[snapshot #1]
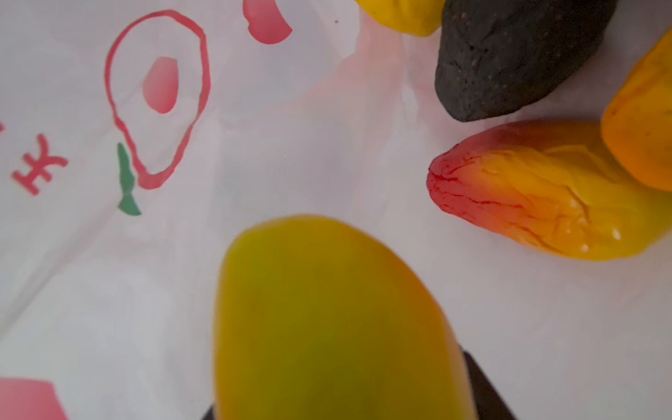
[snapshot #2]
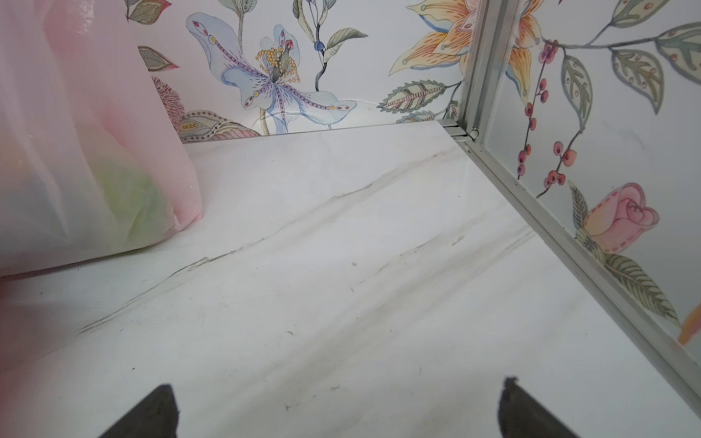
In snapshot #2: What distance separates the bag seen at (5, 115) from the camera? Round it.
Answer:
17 centimeters
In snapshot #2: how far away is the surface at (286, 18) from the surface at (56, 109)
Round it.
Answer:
31 centimeters
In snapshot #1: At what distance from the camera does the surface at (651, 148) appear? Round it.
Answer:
9 centimeters
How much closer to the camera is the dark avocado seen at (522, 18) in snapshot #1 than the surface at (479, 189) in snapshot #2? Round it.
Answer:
23 centimeters
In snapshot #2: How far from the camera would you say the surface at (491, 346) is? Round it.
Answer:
22 centimeters
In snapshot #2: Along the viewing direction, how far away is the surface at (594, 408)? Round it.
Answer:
19 centimeters
